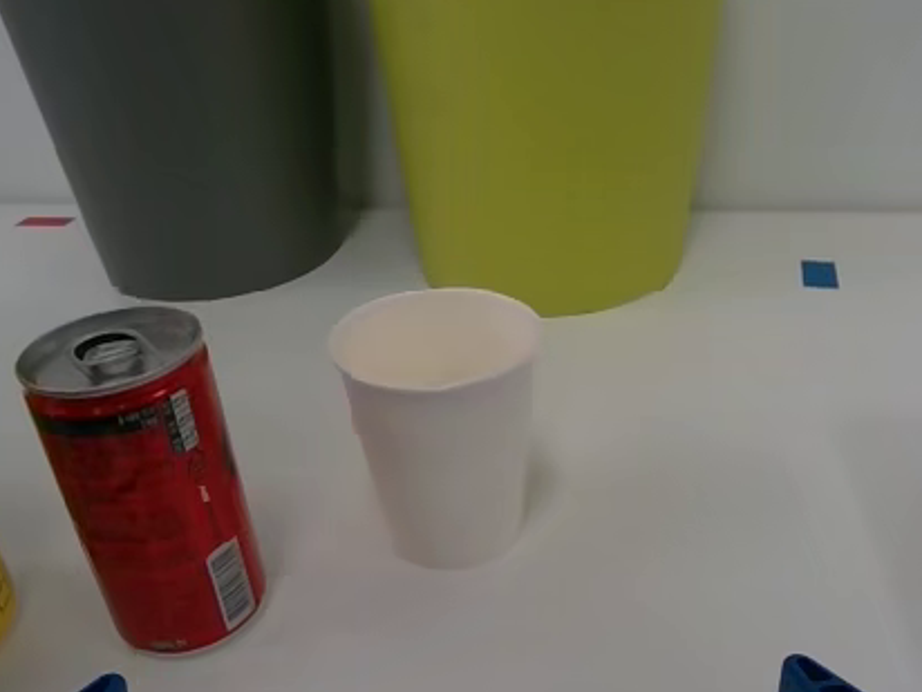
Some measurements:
In this wrist-camera shot, is the red can near x=146, y=478 to the right or the left of the white paper cup near x=444, y=419?
Left.
With the gripper camera view in mind, would the red can near x=146, y=478 be narrower than 3 centimeters?
No.
